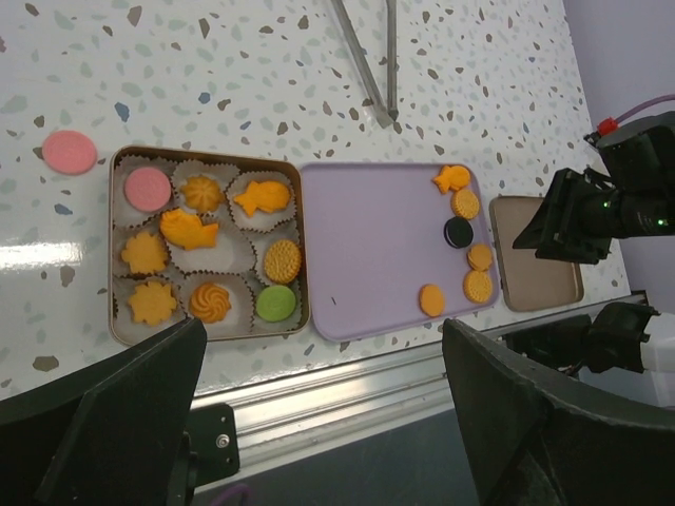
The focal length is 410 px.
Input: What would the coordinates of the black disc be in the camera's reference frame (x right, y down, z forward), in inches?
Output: 6.4, -1.3, 23.3
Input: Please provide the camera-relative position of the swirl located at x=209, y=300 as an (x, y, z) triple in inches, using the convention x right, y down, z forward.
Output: -5.5, 1.8, 16.6
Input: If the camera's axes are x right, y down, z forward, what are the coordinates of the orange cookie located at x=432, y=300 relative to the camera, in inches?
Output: 4.7, 2.4, 21.9
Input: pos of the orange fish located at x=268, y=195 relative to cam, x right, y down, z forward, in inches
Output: -3.3, -2.7, 18.2
